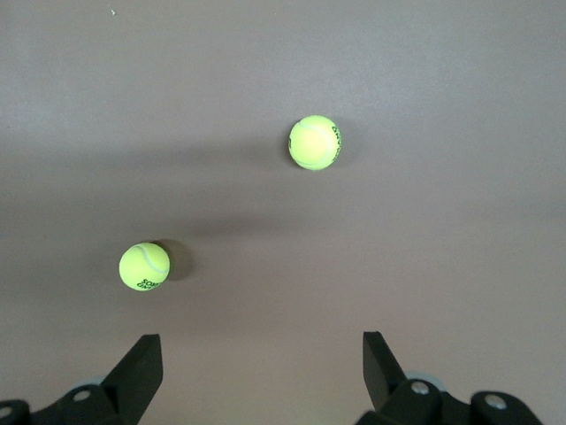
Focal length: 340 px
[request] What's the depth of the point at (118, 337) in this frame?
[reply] 56.7 cm
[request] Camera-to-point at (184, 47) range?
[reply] 44.0 cm
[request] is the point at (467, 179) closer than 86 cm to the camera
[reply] yes
